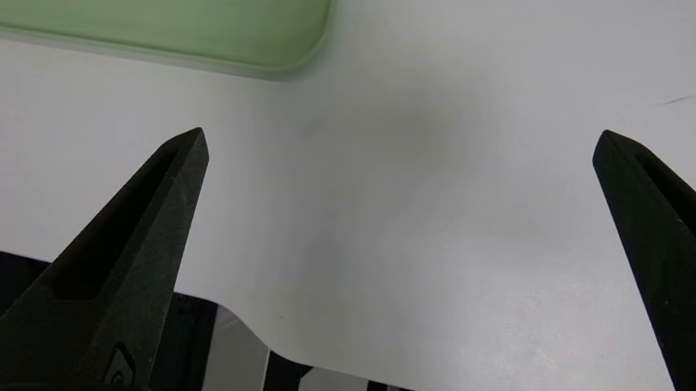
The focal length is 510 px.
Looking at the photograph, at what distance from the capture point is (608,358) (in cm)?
27.9

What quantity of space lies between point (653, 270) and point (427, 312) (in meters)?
0.21

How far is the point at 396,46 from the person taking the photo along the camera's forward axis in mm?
297

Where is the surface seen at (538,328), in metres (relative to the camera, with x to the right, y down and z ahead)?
(0.106, 0.074, 0.285)

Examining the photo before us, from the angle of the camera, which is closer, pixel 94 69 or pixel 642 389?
pixel 642 389

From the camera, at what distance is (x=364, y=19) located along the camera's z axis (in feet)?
0.98

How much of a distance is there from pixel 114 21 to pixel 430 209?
235 millimetres

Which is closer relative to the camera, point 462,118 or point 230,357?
point 462,118

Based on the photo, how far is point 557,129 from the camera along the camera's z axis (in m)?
0.28

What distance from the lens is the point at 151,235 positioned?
8.9 cm

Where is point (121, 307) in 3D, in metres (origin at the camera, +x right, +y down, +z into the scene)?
(-0.034, 0.017, 0.077)

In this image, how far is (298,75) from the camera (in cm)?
30.6

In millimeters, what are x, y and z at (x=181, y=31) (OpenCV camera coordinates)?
(-105, -104, 316)

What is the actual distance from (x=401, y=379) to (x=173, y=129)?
206 mm

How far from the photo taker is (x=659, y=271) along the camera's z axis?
92 mm

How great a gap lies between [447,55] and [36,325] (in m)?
0.26

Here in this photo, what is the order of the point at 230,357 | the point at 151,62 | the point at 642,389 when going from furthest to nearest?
the point at 230,357, the point at 151,62, the point at 642,389

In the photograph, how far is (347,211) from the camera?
0.992 ft

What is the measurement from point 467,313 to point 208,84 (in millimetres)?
209

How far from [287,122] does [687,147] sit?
226 millimetres

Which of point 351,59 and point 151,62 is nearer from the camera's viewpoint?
point 351,59

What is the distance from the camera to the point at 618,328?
0.912 ft

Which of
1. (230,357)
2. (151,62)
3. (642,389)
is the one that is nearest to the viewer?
(642,389)
